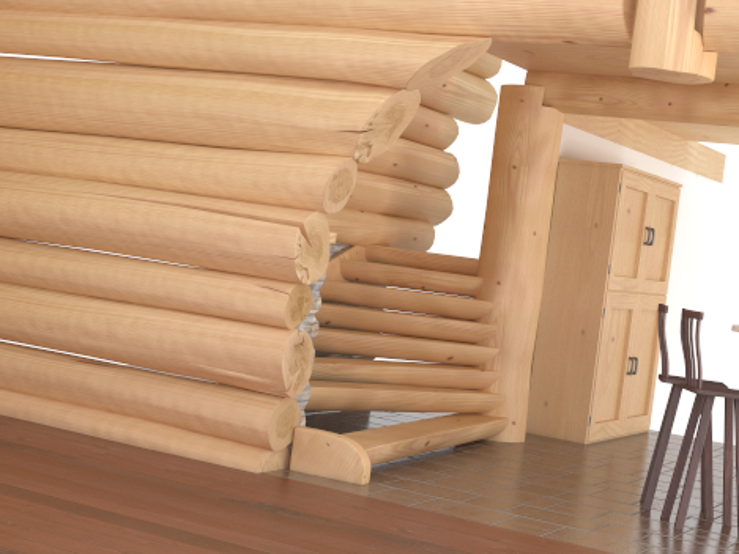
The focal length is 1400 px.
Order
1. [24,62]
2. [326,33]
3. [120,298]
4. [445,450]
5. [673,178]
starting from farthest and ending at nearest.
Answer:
[673,178] → [445,450] → [24,62] → [120,298] → [326,33]

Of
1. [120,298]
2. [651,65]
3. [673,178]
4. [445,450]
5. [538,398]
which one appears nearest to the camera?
[651,65]

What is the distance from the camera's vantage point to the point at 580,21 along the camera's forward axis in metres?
7.71

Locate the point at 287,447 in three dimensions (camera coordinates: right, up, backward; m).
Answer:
(-0.52, -1.08, -8.89)

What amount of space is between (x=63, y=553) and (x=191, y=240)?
10.2 ft

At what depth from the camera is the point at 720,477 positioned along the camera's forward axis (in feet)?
35.9

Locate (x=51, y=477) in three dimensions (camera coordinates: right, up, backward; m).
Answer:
(-1.71, -1.08, -7.58)

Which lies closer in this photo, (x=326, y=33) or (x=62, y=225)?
(x=326, y=33)

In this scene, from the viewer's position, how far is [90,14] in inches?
372

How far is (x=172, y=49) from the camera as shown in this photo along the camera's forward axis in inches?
356

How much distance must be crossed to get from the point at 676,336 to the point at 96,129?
28.7ft

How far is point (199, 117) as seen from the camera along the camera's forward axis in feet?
29.3

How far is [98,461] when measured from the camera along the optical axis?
822 centimetres

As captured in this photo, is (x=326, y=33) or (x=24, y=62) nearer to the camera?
(x=326, y=33)

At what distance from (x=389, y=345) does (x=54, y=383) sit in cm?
273

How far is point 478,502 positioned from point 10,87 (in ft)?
14.1

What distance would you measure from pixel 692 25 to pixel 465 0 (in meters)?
1.35

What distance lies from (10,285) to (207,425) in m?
1.93

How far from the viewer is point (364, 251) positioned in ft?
39.3

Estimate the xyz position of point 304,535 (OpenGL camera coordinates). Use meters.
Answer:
(-0.32, -1.28, -6.96)

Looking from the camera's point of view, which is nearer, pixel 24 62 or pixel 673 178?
pixel 24 62

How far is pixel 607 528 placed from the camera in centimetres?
821

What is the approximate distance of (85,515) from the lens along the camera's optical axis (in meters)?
6.78
